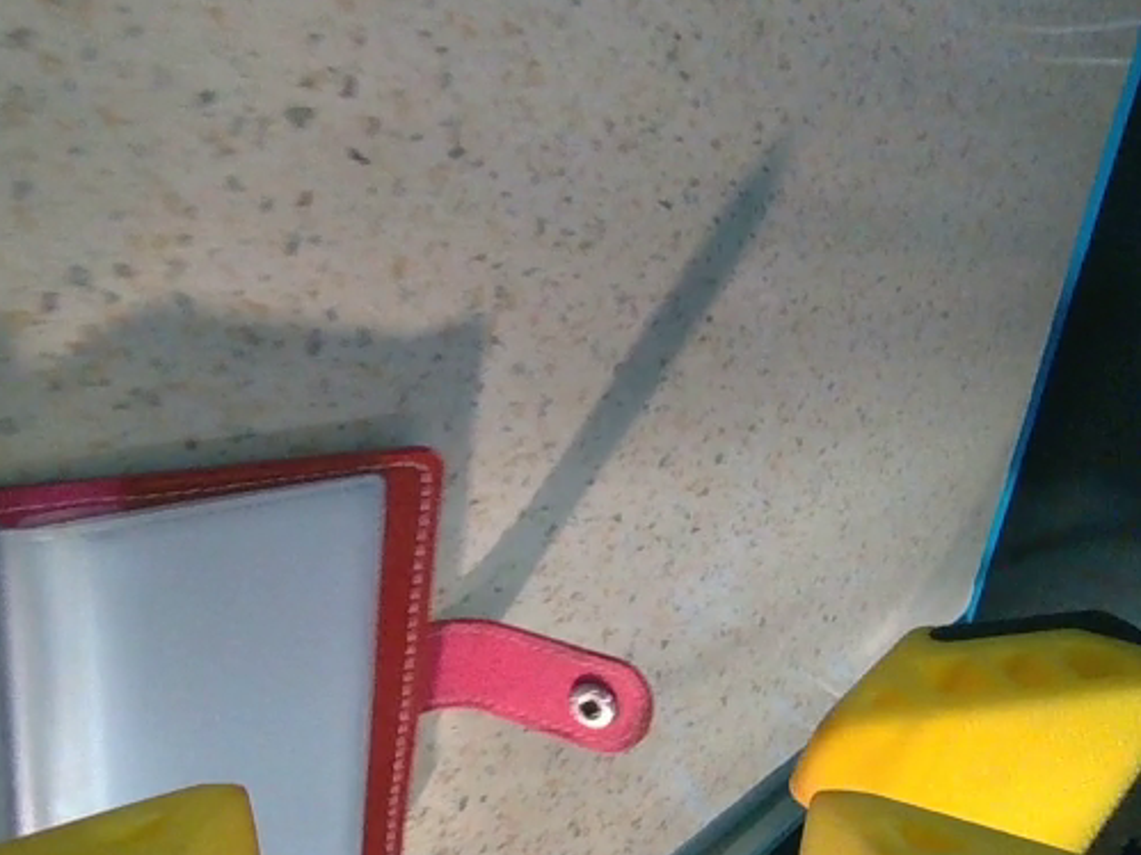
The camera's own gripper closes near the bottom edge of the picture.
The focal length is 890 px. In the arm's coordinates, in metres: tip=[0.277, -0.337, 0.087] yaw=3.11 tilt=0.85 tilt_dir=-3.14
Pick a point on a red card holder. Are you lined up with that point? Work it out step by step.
Red card holder: pixel (563, 691)
Where the gripper would land if lowered vertically: (194, 608)
Gap right in the image ≈ 0.060 m
Gap up in the image ≈ -0.037 m
Image right, in the arm's axes = (cos(yaw), sin(yaw)) = (cos(3.11), sin(3.11)) = (-1.000, 0.032)
Image up, in the arm's axes = (-sin(yaw), cos(yaw)) = (-0.032, -1.000)
Move = gap right · image right + gap up · image up = 0.060 · (-1.000, 0.032) + (-0.037) · (-0.032, -1.000) = (-0.059, 0.039) m
New position = tip + move = (0.277, -0.337) + (-0.059, 0.039) = (0.218, -0.298) m
Length of the move = √((-0.059)² + 0.039²) = 0.071 m
Lined up (within 0.02 m)? 0.071 ≥ 0.02, so no
